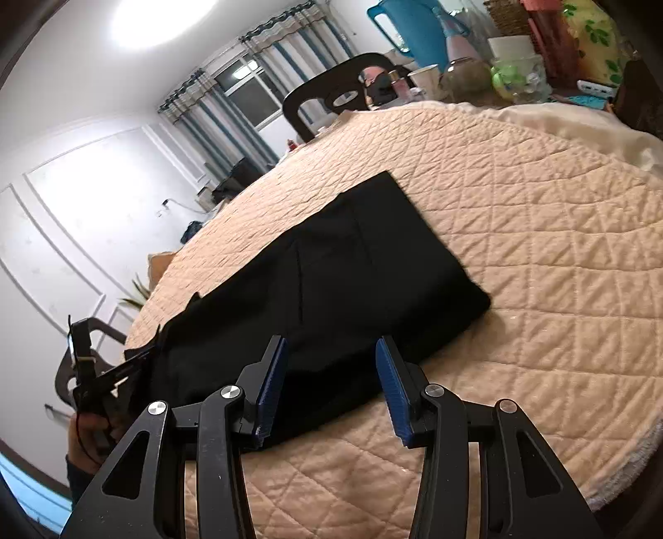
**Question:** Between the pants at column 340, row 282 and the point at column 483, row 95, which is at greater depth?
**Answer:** The point at column 483, row 95

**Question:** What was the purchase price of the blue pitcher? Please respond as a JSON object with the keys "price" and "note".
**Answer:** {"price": null, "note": "The price of the blue pitcher cannot be determined from the photo."}

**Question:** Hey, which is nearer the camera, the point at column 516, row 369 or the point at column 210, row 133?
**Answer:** The point at column 516, row 369

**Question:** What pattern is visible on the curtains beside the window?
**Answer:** Vertical stripes

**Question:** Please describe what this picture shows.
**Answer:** A gripper with two fingers is positioned over a covered table on which a dark garment is laid out, with a second gripper held by a person at the left and assorted household items in the background.

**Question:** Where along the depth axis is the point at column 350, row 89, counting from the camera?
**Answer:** Roughly 25.1 inches

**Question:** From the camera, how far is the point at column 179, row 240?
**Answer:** Roughly 95.4 inches

